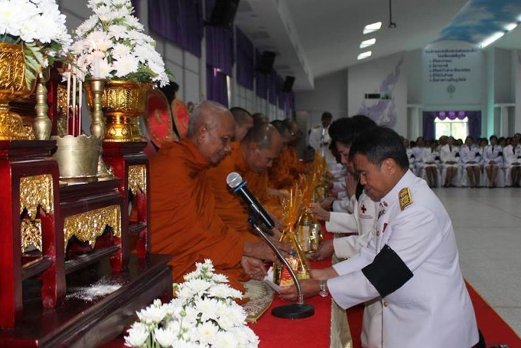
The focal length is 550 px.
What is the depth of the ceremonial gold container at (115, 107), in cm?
157.7
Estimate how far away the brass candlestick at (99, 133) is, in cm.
148.2
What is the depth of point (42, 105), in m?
1.15
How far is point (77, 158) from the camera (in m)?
1.27
